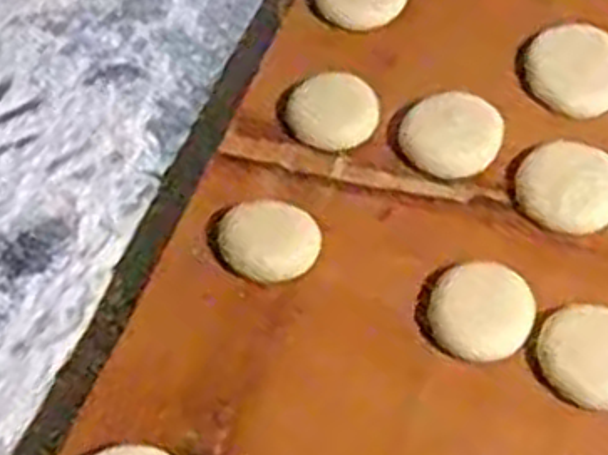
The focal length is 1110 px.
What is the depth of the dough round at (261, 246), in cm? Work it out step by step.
Opposite edges: (213, 241), (322, 241)
True span ≈ 5.6 cm
Span in pixels = 322 - 213 = 109 px
Depth = focal length × true span / span in pixels = 1110 × 5.6 / 109 = 57.0 cm
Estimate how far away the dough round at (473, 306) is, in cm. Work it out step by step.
Opposite edges: (423, 311), (536, 311)
True span ≈ 5.4 cm
Span in pixels = 536 - 423 = 113 px
Depth = focal length × true span / span in pixels = 1110 × 5.4 / 113 = 53.0 cm
